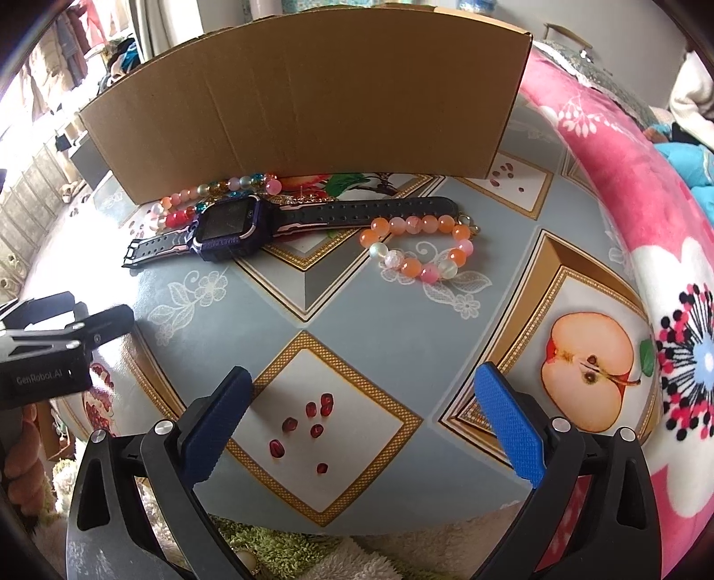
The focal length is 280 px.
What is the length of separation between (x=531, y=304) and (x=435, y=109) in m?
0.12

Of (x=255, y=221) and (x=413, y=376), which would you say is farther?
(x=255, y=221)

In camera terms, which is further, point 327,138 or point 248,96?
point 327,138

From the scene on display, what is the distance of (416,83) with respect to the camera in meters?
0.11

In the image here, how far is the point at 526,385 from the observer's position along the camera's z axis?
0.10 meters

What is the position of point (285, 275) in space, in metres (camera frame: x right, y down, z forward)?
(-0.040, -0.009, 0.135)

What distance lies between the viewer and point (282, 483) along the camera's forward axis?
8.9 centimetres

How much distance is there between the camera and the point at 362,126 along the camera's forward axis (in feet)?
0.45

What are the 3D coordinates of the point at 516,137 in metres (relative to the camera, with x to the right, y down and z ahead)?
(0.139, -0.143, 0.194)

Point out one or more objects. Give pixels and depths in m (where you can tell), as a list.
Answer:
- long multicoloured bead string (214, 196)
- purple smartwatch (228, 228): 0.134 m
- cardboard box (304, 112): 0.125 m
- pink flowered blanket (661, 290)

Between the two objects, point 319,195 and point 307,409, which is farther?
point 319,195

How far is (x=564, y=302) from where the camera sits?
120 mm

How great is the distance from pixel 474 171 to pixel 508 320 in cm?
10.5

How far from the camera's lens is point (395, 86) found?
0.11 meters

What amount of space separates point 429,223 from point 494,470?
125 millimetres

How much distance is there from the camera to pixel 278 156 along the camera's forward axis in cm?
15.3

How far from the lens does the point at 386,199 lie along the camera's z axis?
0.16 meters

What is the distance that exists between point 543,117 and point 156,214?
407 mm
